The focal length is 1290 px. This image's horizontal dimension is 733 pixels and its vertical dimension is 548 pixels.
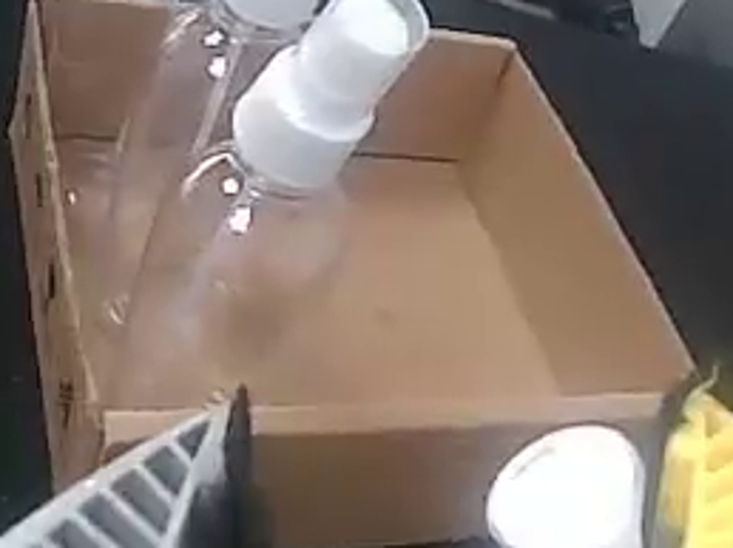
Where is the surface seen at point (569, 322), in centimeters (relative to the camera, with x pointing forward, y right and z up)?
(37.6, 5.9, -1.4)

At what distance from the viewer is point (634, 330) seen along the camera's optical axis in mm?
350

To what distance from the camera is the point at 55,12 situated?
0.350 m

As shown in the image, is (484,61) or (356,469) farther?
(484,61)

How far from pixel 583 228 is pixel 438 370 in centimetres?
5.9

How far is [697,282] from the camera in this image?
0.449 meters

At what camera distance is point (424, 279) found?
399mm

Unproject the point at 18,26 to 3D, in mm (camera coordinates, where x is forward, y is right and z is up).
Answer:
(424, -115, 82)

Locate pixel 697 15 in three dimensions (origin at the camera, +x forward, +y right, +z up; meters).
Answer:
(1.492, 0.387, 0.302)

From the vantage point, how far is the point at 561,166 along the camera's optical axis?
0.386 meters

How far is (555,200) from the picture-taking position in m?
0.386

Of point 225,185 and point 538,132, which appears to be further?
point 538,132

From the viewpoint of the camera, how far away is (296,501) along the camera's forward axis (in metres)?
0.301

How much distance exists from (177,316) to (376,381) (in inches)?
3.74

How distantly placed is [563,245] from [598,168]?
0.104 metres

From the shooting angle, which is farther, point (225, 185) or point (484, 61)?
point (484, 61)

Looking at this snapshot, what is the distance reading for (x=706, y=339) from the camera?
42.9cm

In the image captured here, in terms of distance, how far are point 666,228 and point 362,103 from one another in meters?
0.254

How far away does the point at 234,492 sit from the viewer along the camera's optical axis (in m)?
0.121

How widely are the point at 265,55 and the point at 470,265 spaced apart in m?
0.140

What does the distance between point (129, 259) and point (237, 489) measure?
0.253 meters
